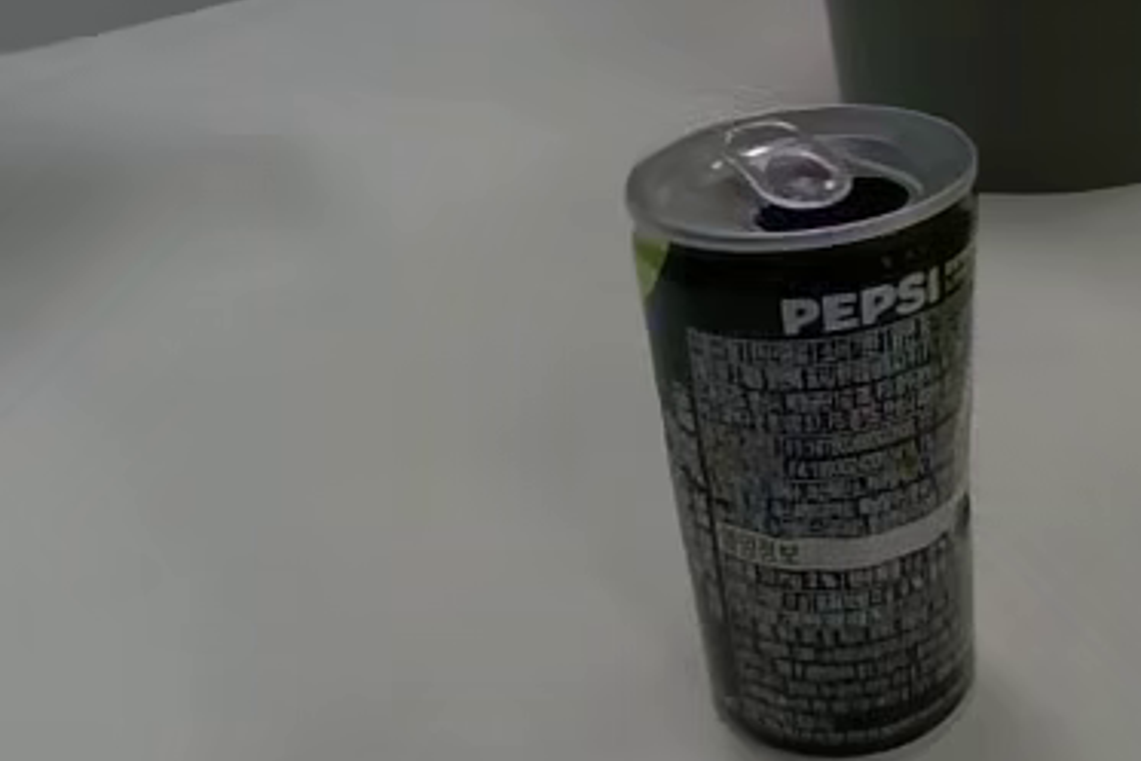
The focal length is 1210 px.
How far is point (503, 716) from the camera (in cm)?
23.3
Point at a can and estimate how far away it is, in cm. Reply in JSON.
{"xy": [812, 432], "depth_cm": 17.6}
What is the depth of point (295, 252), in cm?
44.0
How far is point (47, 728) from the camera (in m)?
0.239
